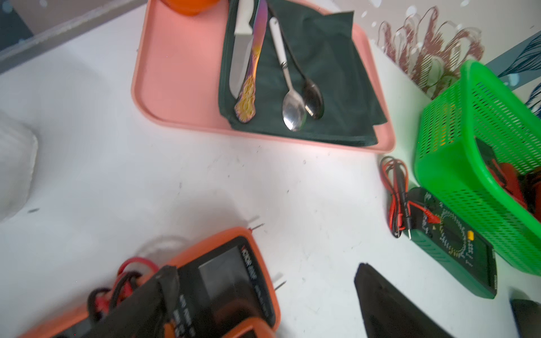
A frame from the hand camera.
Assuming they are the same real size, which would fill less of this camera's frame, the green multimeter @ <451, 248> or the orange multimeter @ <231, 275>?
the green multimeter

If a printed copy of the photo were rotated by 180 degrees twice, where would the green multimeter @ <451, 248> be, left or right?
right

If the camera image is displayed rotated a half-turn, which side, left or right, would the orange multimeter @ <231, 275> be on relative to the green multimeter @ <451, 248>?
right

A laser rangefinder at the camera fires one pulse that strikes both the orange multimeter @ <231, 275> and the green multimeter @ <451, 248>. Does the reflection off the orange multimeter @ <231, 275> come back earlier?
yes

